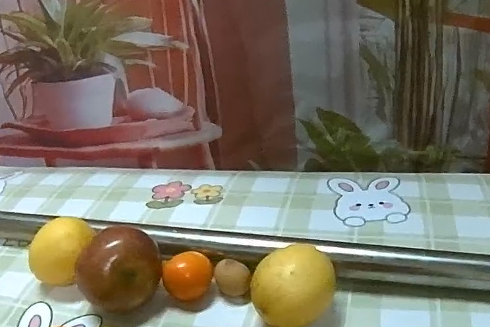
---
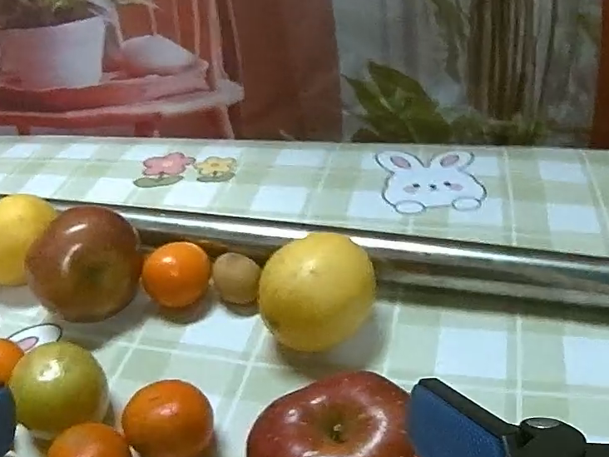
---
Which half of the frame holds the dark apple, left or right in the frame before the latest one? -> left
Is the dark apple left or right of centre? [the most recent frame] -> left
